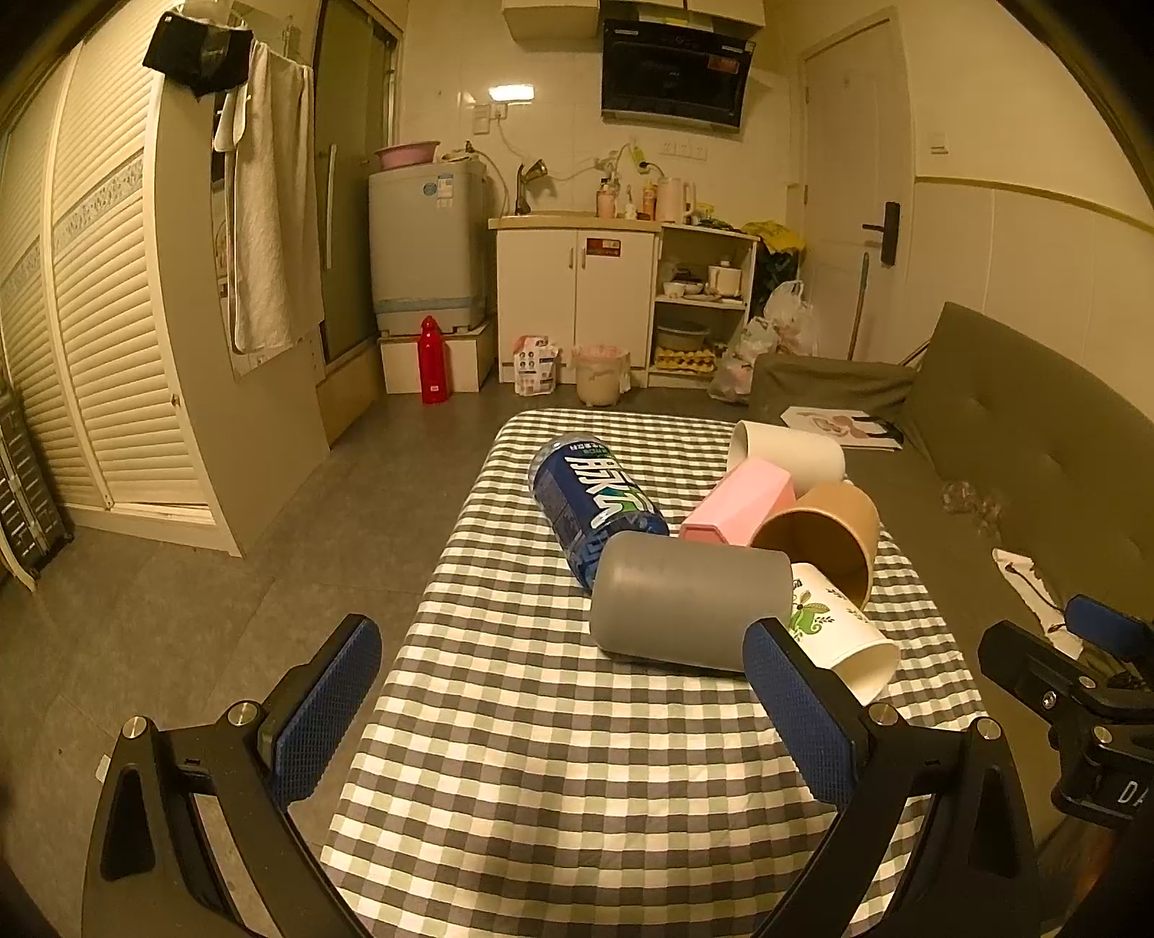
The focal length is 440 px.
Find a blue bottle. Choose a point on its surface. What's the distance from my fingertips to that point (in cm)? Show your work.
Where the fingertips would meet: pixel (560, 609), depth ≈ 13.1 cm
Blue bottle: pixel (583, 490), depth ≈ 27.7 cm
Forward = object depth − fingertip depth = 27.7 − 13.1 = 14.6 cm
Right of the fingertips ≈ 1.4 cm
Down from the fingertips ≈ -3.7 cm
Distance = √(forward² + right² + down²) = √(14.6² + 1.4² + (-3.7)²) = 15.1 cm
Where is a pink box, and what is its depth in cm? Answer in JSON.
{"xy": [759, 486], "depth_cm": 30.0}
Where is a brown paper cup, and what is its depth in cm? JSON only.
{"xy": [843, 512], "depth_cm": 22.4}
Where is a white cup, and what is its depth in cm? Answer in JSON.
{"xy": [831, 630], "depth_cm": 18.0}
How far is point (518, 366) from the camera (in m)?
1.912
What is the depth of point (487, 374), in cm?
208.0
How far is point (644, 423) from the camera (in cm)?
52.0
